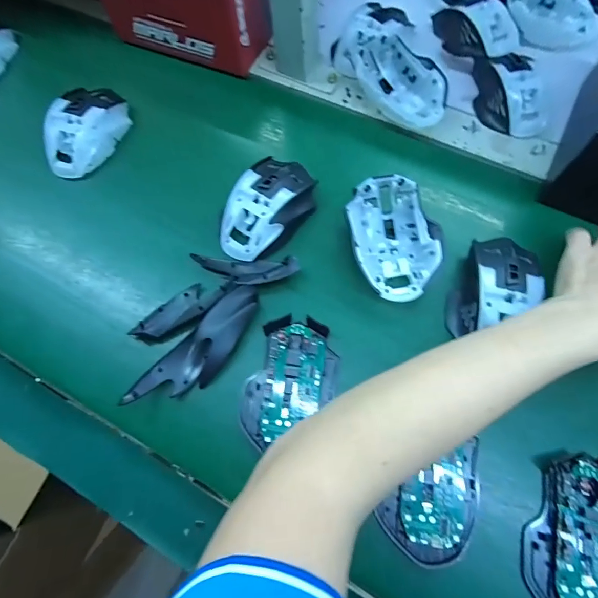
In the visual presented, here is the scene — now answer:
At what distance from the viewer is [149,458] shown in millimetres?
306

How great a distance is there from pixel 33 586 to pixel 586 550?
64.5 cm

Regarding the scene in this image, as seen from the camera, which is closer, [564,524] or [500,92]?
[564,524]

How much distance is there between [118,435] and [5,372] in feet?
0.398

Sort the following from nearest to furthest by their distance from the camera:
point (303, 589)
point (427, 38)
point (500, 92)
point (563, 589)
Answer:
point (303, 589)
point (563, 589)
point (500, 92)
point (427, 38)

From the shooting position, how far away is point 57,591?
0.548m

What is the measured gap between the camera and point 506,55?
1.314ft

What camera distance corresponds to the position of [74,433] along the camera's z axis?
0.306 meters

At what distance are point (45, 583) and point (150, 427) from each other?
0.427 m

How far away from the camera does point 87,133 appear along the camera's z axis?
392mm

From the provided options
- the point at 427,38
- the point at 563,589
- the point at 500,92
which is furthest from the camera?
the point at 427,38

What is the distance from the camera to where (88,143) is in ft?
1.292

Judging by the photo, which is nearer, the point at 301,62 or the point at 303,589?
the point at 303,589

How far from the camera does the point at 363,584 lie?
0.266 metres

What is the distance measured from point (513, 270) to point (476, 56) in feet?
0.870

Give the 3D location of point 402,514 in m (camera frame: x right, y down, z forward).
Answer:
(0.077, 0.159, 0.275)

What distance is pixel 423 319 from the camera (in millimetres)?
338

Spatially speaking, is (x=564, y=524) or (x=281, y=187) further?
(x=281, y=187)

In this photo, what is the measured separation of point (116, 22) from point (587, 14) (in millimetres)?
553

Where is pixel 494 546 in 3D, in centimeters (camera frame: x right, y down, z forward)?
(14.2, 18.0, 27.1)

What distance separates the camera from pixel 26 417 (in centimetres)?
31.2

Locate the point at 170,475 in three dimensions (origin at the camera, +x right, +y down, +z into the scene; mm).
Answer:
(-104, 143, 301)

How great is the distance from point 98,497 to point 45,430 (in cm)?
7.2
